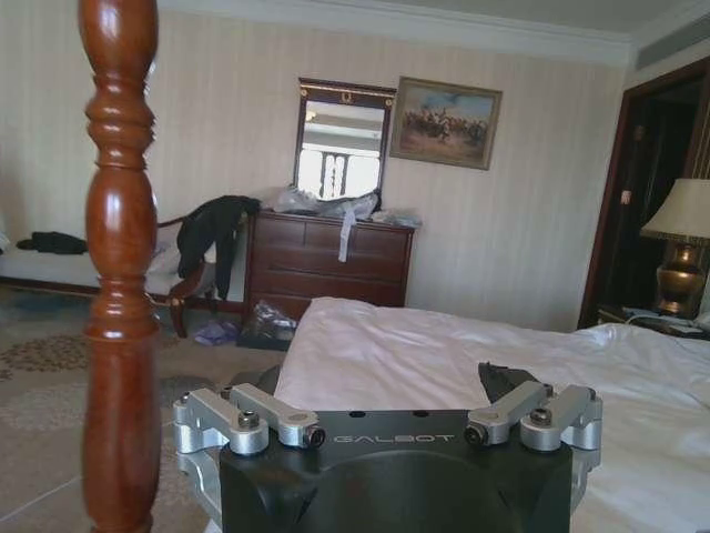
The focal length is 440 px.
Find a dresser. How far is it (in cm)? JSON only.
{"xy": [328, 261], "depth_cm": 314.4}
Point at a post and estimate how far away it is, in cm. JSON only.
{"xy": [119, 267], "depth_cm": 53.5}
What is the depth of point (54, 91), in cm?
339.4
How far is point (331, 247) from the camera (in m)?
3.13
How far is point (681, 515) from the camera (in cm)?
63.8
